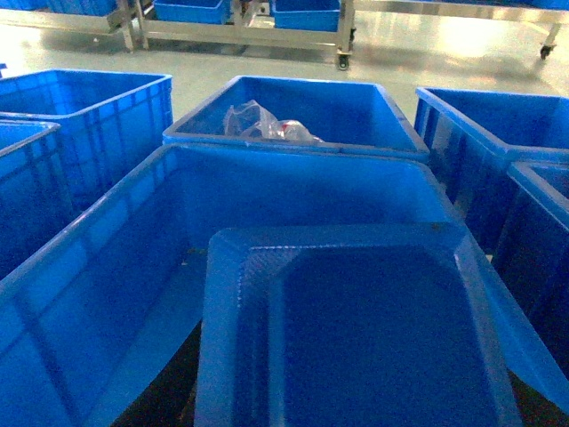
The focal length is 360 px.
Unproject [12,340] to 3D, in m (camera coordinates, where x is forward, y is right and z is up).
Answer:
(0.219, -0.172, -0.073)

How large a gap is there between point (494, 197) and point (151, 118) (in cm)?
70.1

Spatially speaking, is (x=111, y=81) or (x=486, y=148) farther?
(x=111, y=81)

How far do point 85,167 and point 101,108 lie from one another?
0.109m

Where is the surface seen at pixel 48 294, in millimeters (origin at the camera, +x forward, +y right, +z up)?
(247, -169, -50)

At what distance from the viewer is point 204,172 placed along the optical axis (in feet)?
1.528

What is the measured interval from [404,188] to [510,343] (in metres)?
0.258

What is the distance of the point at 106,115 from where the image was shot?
62.3 centimetres

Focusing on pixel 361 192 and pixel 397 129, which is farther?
pixel 397 129

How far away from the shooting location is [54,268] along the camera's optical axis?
0.827 feet

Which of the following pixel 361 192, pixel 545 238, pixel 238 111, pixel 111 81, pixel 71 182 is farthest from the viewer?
pixel 111 81

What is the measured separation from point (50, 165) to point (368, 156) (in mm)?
427

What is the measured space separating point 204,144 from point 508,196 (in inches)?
15.44

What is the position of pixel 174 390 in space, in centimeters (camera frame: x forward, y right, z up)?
(6.8, -2.2, -3.2)

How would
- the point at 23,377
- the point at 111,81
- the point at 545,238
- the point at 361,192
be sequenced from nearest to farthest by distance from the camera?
the point at 23,377 < the point at 545,238 < the point at 361,192 < the point at 111,81

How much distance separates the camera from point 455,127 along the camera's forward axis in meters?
0.626

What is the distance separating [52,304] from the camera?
9.83 inches

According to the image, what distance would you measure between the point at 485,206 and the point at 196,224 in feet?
1.342

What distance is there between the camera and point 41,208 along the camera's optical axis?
474mm

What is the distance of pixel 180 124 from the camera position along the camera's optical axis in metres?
0.513

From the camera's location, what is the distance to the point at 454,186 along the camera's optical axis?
63.2 centimetres

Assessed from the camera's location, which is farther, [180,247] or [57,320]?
[180,247]

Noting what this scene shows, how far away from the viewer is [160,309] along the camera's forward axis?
421 mm
